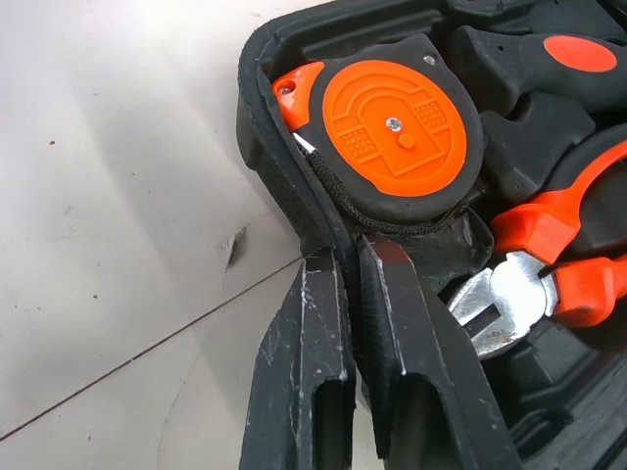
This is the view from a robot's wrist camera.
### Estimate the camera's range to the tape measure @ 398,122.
Around 0.102 m.

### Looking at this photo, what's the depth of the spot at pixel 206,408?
Around 0.107 m.

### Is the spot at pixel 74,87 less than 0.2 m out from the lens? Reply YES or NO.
YES.

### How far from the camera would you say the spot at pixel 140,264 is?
Around 0.116 m.

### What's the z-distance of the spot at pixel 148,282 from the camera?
Around 0.114 m.

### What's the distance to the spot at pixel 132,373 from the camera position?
Around 0.107 m.

